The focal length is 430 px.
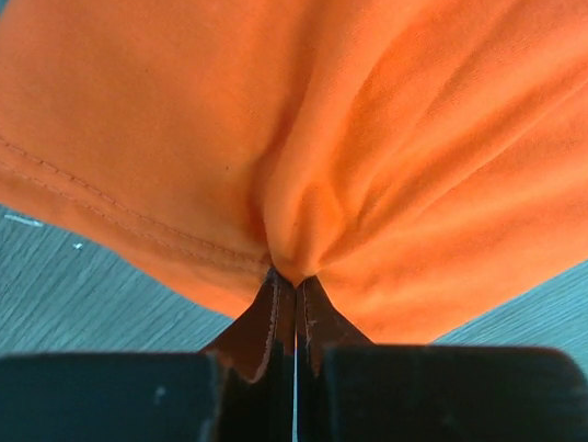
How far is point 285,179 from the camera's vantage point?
0.412 ft

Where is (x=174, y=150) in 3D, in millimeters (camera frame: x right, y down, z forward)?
(-34, -20, 124)

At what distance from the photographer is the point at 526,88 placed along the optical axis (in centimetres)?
11.2

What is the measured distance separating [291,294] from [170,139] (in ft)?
0.180

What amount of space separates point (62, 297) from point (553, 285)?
0.193m

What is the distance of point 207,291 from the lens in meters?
0.157

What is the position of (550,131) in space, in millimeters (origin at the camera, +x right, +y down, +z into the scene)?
(74, -26, 121)

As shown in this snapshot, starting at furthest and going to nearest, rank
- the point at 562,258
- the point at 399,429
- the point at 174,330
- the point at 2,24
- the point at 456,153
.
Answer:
the point at 174,330
the point at 562,258
the point at 456,153
the point at 2,24
the point at 399,429

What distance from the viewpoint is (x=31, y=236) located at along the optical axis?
144mm

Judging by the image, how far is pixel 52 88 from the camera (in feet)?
0.363

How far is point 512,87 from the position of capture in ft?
0.367

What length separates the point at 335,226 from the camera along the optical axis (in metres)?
0.137

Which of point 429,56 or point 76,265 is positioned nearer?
point 429,56

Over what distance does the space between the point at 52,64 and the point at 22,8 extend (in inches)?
0.51

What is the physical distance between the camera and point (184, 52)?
0.348ft

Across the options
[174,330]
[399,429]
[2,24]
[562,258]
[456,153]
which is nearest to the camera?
[399,429]

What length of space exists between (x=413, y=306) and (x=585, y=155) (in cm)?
7.7

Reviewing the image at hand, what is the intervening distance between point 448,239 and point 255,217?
0.213 ft

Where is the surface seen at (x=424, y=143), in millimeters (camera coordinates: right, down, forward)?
(37, -22, 121)

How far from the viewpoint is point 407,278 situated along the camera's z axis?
0.153 metres

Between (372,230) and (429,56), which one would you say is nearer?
(429,56)

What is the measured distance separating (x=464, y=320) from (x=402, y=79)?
104 mm

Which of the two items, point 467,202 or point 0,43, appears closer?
point 0,43
